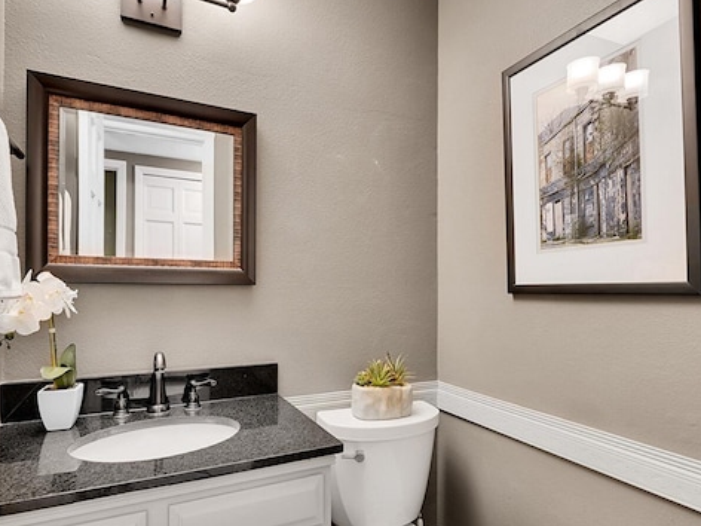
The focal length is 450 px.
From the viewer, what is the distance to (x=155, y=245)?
1411 millimetres

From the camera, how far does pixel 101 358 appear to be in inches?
52.0

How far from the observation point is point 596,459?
117 centimetres

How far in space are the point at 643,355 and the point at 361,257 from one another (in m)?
0.97

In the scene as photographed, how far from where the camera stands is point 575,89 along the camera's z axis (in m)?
1.29

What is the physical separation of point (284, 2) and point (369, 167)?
648 millimetres

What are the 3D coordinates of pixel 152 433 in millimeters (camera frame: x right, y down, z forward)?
(-572, 492, 1258)

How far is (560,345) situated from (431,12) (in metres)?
1.48

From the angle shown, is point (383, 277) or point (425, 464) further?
point (383, 277)

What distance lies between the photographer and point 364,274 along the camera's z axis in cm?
173

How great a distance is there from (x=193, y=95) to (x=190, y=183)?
0.94ft

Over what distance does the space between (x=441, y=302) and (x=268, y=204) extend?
0.81 meters

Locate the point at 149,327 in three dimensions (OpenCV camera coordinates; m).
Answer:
(-0.63, 0.20, 1.38)

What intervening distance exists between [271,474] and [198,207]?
88 cm

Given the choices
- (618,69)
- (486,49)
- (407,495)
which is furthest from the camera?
(486,49)

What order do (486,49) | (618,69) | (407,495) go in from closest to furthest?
1. (618,69)
2. (407,495)
3. (486,49)

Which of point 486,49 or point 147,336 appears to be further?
point 486,49

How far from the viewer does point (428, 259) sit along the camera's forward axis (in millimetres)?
1871

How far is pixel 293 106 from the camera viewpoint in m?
1.65

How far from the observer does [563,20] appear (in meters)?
1.38

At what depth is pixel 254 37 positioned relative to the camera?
5.25 feet

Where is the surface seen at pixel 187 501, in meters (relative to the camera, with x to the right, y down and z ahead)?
(-0.34, 0.50, 0.91)
